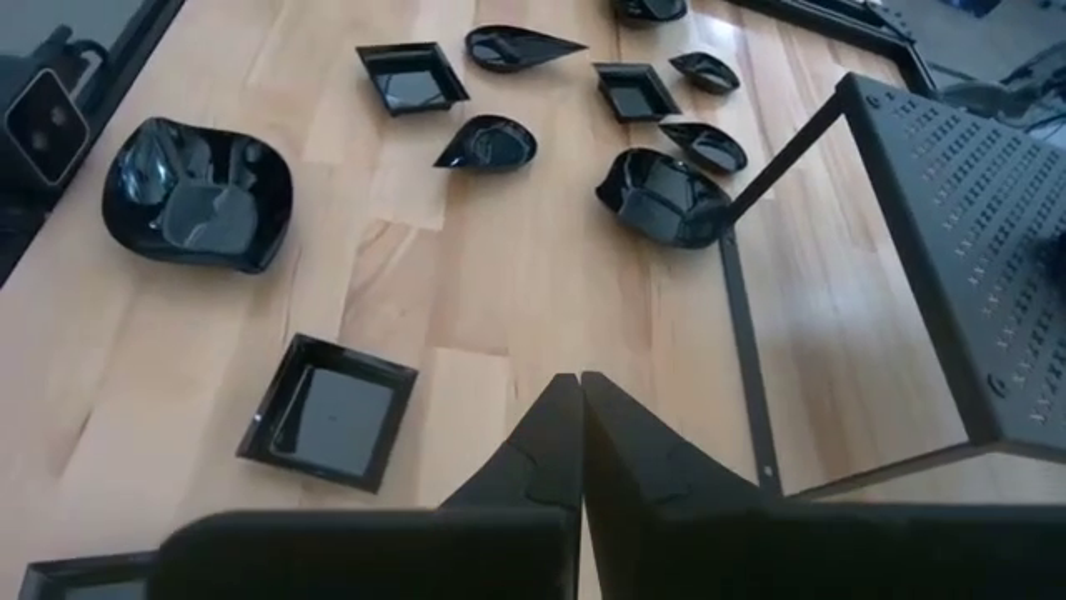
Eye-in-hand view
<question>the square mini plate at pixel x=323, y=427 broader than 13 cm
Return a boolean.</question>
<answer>False</answer>
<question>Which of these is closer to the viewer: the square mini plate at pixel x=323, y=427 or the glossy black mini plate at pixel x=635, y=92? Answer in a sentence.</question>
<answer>Weighing the square mini plate at pixel x=323, y=427 against the glossy black mini plate at pixel x=635, y=92 for camera distance, the nearer is the square mini plate.</answer>
